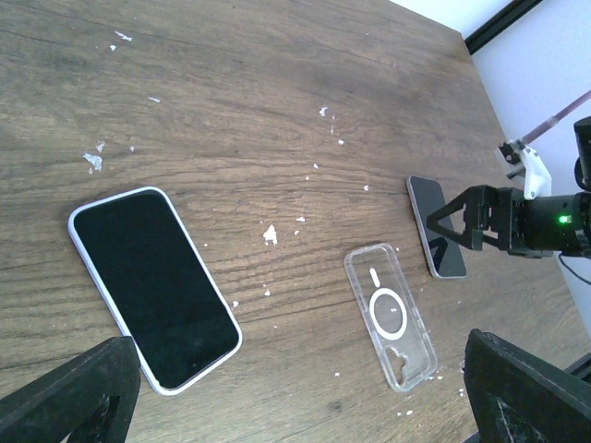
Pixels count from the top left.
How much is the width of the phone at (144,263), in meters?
around 0.076 m
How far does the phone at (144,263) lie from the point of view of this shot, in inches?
around 10.7 in
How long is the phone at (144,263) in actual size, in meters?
around 0.151 m
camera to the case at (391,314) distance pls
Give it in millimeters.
around 404 mm
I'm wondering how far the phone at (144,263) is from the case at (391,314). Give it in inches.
around 10.5 in
